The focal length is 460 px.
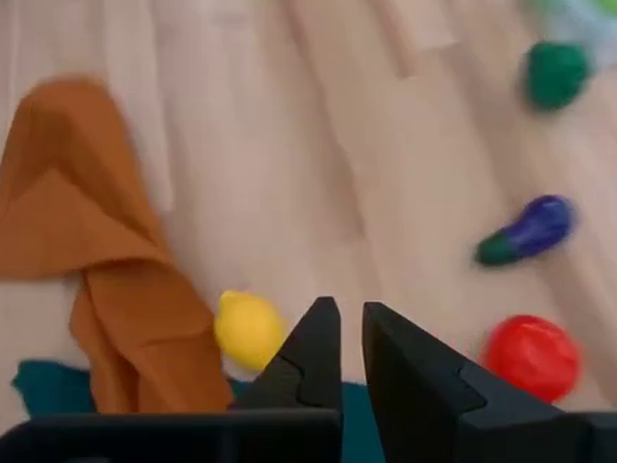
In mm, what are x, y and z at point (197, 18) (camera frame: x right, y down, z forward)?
(-109, -207, 446)

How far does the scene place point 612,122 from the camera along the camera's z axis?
0.382 metres

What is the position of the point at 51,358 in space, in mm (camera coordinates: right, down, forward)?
(-182, 90, 315)

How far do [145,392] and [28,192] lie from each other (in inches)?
7.86

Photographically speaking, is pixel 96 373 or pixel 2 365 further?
pixel 2 365

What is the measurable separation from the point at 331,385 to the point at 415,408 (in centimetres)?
1.4

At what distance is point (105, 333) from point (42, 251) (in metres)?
0.091

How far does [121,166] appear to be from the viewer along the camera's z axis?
0.349 m

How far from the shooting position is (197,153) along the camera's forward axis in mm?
382

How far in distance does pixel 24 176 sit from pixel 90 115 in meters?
0.074

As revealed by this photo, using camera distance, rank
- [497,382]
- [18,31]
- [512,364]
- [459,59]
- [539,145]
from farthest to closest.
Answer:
[18,31]
[459,59]
[539,145]
[512,364]
[497,382]

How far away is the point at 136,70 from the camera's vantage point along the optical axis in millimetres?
421

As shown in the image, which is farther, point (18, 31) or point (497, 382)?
point (18, 31)

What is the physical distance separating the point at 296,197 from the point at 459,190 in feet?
0.420

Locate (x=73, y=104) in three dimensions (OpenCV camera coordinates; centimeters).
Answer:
(-18.2, -9.8, 35.1)

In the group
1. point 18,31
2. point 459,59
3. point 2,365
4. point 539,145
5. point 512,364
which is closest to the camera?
point 512,364

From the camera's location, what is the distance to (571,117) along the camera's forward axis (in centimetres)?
38.5

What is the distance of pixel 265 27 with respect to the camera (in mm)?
438

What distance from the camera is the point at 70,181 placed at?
0.356m

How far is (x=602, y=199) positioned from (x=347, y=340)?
35.2cm

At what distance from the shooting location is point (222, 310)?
0.953ft

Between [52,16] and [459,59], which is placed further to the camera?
[52,16]

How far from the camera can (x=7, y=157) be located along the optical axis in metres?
0.357
